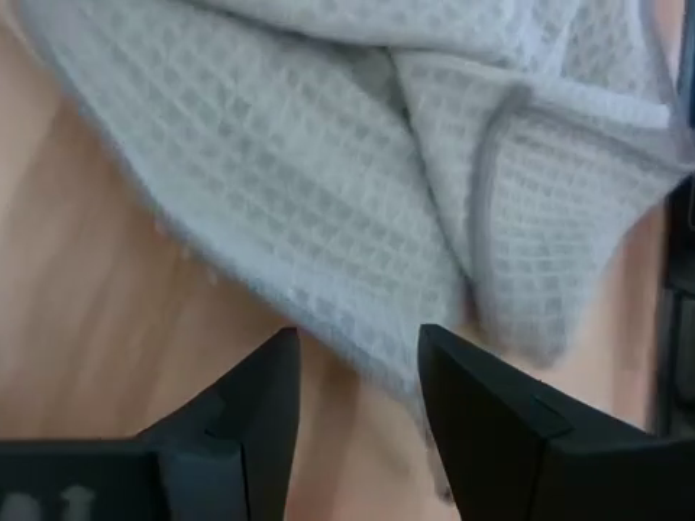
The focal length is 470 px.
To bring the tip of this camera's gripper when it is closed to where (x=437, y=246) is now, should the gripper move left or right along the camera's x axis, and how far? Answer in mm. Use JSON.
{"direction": "right", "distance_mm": 26}

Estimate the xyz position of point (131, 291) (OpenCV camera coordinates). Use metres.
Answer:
(-0.055, 0.008, 0.114)

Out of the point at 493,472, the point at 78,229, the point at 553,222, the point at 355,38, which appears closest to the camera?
the point at 493,472

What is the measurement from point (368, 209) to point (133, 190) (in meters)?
0.07

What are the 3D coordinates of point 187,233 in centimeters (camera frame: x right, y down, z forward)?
(-4.1, -0.7, 11.7)

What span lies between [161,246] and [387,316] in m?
0.06

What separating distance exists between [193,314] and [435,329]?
2.43 inches

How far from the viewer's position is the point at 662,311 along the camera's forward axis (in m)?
0.21

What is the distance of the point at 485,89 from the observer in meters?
0.15

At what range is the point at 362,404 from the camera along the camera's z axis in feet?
0.46

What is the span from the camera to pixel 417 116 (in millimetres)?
147

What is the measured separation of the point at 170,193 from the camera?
117mm

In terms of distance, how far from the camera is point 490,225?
0.15 m

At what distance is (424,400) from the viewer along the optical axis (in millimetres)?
101

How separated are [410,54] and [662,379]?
0.555ft

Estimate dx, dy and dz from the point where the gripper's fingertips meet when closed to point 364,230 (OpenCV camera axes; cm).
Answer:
(0.2, -2.9, 2.7)

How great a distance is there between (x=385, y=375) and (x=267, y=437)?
0.210 ft

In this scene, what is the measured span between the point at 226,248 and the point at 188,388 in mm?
37

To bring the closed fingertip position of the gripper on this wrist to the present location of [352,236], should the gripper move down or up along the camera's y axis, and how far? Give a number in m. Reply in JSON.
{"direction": "up", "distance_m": 0.027}

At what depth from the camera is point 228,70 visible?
12.5cm

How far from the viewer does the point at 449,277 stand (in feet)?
0.49

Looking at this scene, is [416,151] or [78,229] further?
[416,151]

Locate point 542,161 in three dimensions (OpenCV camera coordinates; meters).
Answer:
(0.066, -0.034, 0.165)

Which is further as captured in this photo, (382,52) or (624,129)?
(624,129)

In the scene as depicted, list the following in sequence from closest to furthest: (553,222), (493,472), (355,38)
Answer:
(493,472) < (355,38) < (553,222)

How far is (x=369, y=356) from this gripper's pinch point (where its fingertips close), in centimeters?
1.6

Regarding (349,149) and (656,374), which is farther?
(656,374)
